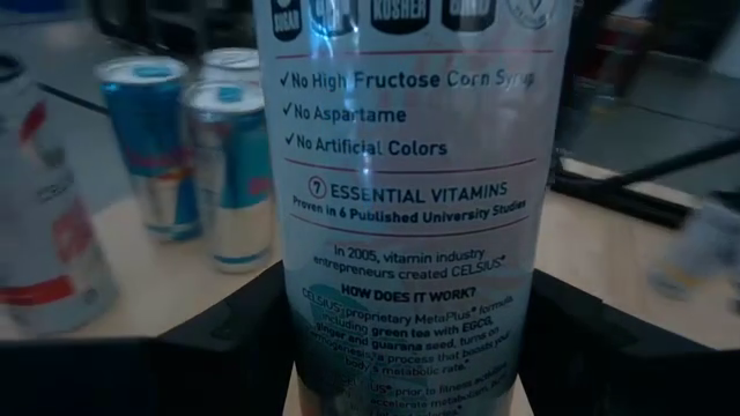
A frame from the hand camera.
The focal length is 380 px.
Figure out the depth difference between the spot at (x=176, y=21) and the closer spot at (x=276, y=66)
Use m. Digits only.

3.127

Tell me the distance from the camera to the spot at (x=370, y=303). Use m. Digits only.

0.065

Can you tell if the spot at (x=325, y=388) is closer to the camera than the white canned beverage at (x=405, y=173)? (Y/N)

N.

farther from camera: the spot at (x=620, y=165) or the spot at (x=680, y=238)?

spot at (x=620, y=165)

Estimate how far from the lens the spot at (x=707, y=130) is. Use m. Digits only.

3.743

